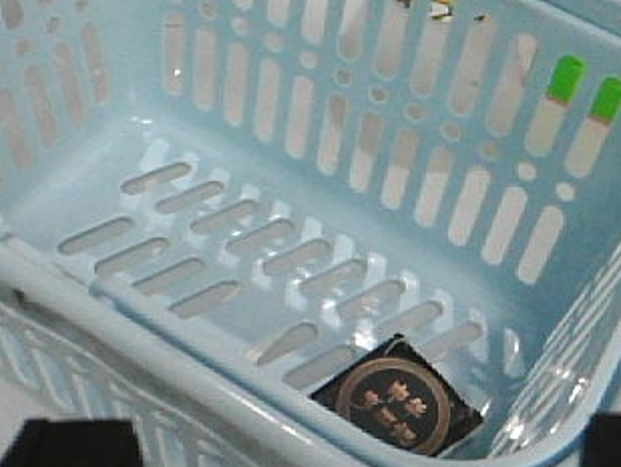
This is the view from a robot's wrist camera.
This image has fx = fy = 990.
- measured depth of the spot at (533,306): 47 centimeters
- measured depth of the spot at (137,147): 53 centimeters
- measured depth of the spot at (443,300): 49 centimeters
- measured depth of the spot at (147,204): 51 centimeters
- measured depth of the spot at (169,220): 50 centimeters
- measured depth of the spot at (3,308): 28 centimeters
